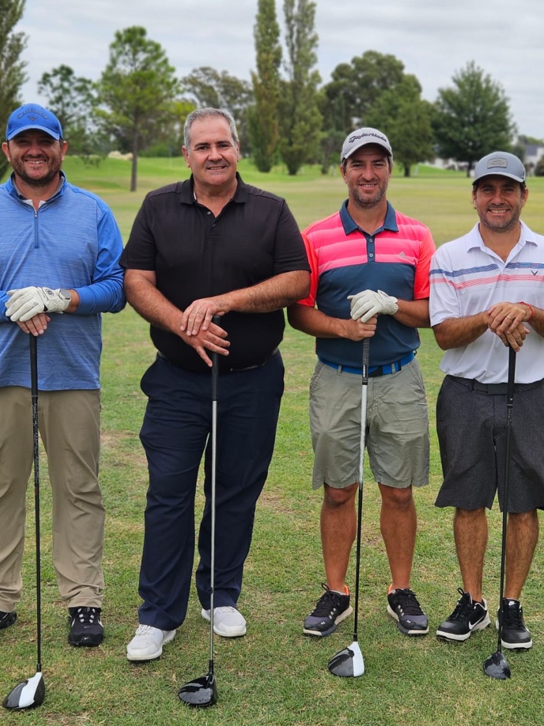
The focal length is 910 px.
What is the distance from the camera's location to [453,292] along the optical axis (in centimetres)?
414

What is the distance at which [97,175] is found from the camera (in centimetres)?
6027

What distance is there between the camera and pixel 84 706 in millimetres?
3674

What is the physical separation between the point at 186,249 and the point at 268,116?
222ft

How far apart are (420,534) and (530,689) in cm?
178

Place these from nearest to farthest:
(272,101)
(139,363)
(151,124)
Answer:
(139,363), (151,124), (272,101)

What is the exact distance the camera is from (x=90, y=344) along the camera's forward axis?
172 inches

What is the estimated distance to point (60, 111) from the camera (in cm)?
5490

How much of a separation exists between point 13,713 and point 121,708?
1.38 feet

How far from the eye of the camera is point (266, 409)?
4.36 meters

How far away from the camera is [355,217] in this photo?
4.32m

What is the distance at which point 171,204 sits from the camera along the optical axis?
419 centimetres

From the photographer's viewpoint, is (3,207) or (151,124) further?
(151,124)

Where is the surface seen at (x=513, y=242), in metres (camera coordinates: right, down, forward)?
(1.11, -0.55, 4.13)

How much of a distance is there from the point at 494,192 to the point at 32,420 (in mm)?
2369

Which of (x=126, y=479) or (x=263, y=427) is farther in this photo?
(x=126, y=479)

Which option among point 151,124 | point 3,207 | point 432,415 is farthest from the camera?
point 151,124

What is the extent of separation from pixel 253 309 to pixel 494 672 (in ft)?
6.16

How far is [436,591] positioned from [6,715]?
2217 mm

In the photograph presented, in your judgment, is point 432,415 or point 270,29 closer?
point 432,415

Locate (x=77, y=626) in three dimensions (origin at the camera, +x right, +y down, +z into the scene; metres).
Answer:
(-0.90, 1.22, 4.26)

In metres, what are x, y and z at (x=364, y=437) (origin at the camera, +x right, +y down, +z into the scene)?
(0.44, 0.36, 4.32)

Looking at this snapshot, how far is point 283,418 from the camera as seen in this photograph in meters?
7.96
